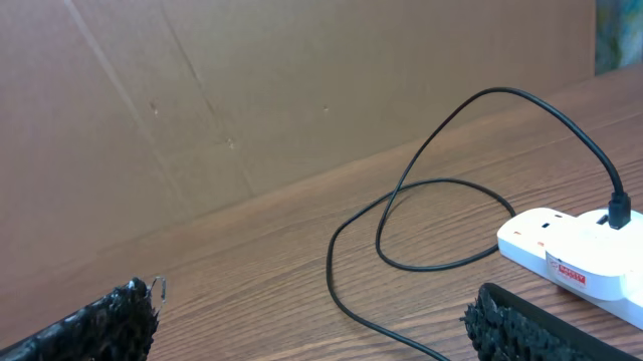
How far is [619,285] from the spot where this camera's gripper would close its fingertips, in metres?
0.23

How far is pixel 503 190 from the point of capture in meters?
0.40

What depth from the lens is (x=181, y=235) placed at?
2.070 feet

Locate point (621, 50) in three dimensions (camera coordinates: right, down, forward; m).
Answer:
(0.531, -0.226, 0.568)

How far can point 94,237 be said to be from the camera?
694mm

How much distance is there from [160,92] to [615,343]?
0.66 m

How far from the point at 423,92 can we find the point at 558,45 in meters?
0.24

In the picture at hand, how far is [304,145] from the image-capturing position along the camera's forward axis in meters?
0.63

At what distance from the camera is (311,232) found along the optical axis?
472mm

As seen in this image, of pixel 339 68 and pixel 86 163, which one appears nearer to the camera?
pixel 339 68

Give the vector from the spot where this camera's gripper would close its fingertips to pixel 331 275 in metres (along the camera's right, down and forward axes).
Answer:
(0.015, 0.078, 0.285)

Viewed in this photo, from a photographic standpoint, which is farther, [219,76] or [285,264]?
[219,76]

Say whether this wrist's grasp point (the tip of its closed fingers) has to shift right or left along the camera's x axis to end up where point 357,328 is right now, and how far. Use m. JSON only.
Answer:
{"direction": "right", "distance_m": 0.036}

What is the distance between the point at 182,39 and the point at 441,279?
0.54 metres

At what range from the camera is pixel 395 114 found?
0.61 m

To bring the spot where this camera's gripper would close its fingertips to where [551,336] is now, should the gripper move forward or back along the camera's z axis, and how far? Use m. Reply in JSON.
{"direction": "back", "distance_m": 0.029}

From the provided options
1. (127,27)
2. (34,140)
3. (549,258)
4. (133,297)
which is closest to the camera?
(133,297)

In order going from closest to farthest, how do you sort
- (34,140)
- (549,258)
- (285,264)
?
1. (549,258)
2. (285,264)
3. (34,140)

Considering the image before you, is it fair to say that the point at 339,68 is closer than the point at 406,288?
No

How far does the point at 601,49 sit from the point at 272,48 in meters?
0.57

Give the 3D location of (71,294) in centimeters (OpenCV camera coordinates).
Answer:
(-44.3, 20.8, 58.0)

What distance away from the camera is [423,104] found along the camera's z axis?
60.1 centimetres

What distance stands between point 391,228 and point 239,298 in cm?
20.9

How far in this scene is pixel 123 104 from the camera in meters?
0.59

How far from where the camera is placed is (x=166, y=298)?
46.1 centimetres

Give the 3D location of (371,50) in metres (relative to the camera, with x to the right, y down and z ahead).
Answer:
(0.091, -0.222, 0.562)

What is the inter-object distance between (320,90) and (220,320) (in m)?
0.40
